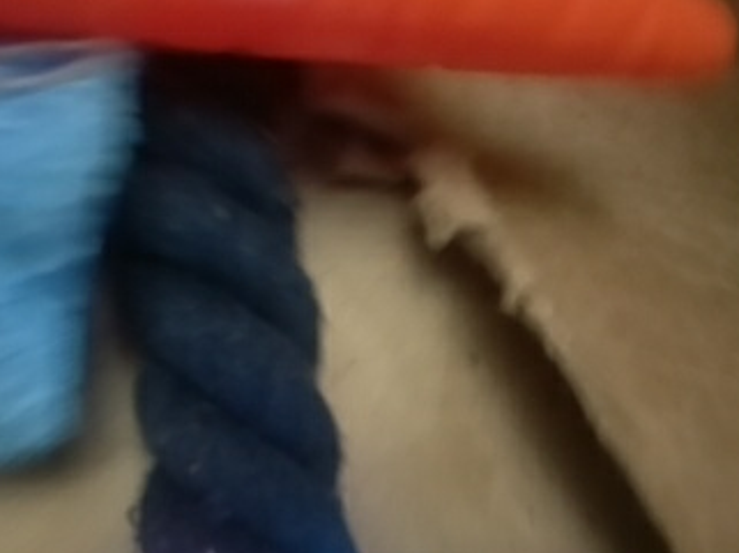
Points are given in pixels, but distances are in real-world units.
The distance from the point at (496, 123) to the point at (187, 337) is 4.6 centimetres.
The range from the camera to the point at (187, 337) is 7.4 centimetres.
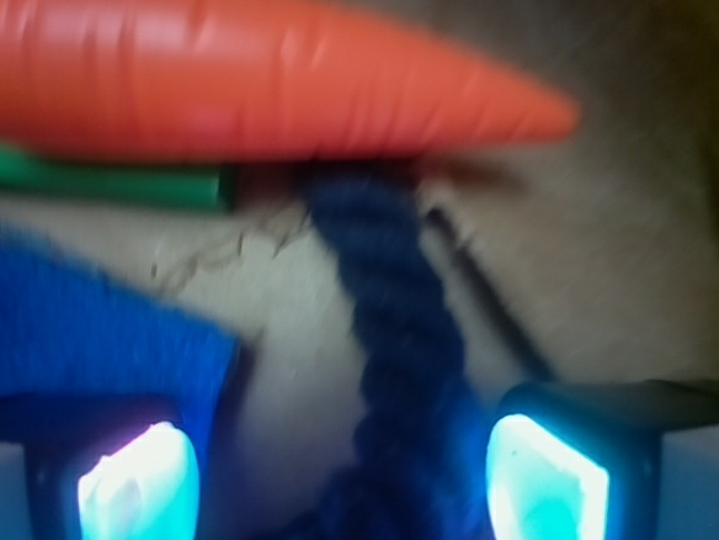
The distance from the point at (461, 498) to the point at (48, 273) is 7.8 centimetres.
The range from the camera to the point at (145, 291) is 7.6 centimetres.
